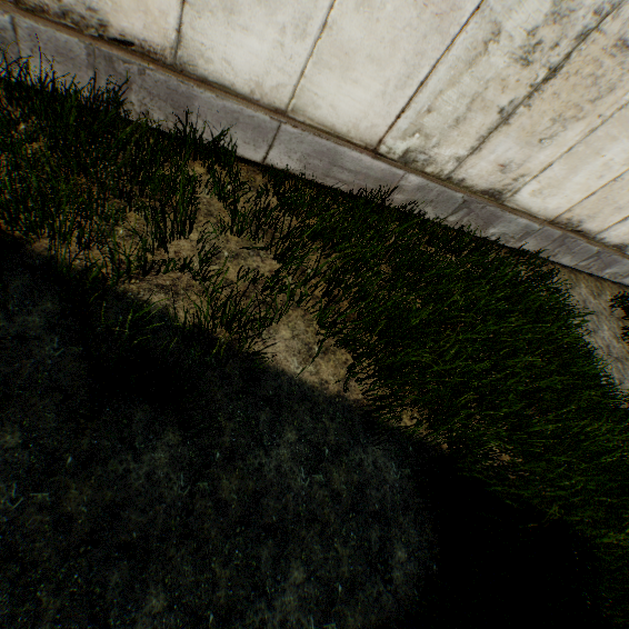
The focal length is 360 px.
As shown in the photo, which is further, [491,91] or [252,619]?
[491,91]

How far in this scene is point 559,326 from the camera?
5.41 m

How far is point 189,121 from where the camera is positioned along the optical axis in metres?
3.87

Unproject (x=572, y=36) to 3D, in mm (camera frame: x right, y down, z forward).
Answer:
(2575, -2784, 3460)

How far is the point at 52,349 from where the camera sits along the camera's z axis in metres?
2.69

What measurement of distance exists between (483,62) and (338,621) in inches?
207

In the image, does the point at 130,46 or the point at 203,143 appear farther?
the point at 203,143

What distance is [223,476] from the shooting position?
9.34ft

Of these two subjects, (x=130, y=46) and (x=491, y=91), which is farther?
(x=491, y=91)

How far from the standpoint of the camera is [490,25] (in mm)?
3308

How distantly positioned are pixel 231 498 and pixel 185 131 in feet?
12.3

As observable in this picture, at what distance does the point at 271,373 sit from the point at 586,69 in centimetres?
466

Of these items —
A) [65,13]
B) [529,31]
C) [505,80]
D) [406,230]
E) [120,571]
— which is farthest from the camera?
[406,230]

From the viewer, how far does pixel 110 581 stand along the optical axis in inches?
90.2

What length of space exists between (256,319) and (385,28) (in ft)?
9.79

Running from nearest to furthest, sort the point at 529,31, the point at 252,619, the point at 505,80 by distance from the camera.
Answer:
1. the point at 252,619
2. the point at 529,31
3. the point at 505,80

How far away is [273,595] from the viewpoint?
8.73 ft

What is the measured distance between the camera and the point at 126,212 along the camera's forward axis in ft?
11.3

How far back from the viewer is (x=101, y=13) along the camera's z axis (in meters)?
2.97

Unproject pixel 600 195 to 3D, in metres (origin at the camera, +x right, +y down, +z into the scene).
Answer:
(4.52, -1.90, 5.58)

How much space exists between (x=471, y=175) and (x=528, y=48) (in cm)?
162

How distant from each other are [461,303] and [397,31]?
3.22 metres

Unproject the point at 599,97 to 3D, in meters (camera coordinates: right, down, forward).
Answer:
(3.32, -2.54, 4.08)
